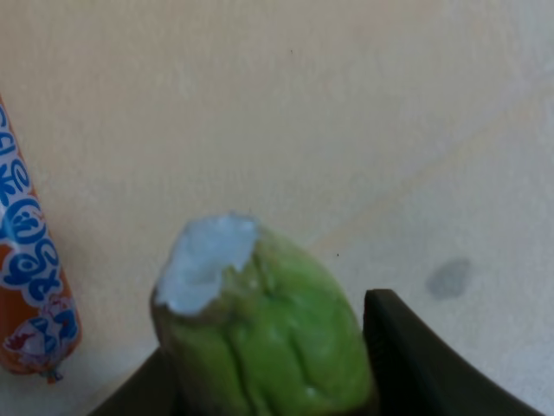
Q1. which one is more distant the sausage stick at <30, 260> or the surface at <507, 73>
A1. The surface at <507, 73>.

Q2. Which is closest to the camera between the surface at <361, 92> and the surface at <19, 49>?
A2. The surface at <19, 49>.

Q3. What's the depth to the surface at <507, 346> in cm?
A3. 27 centimeters.

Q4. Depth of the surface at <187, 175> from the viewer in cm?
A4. 20 centimeters.

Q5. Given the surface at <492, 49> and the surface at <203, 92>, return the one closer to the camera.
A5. The surface at <203, 92>.

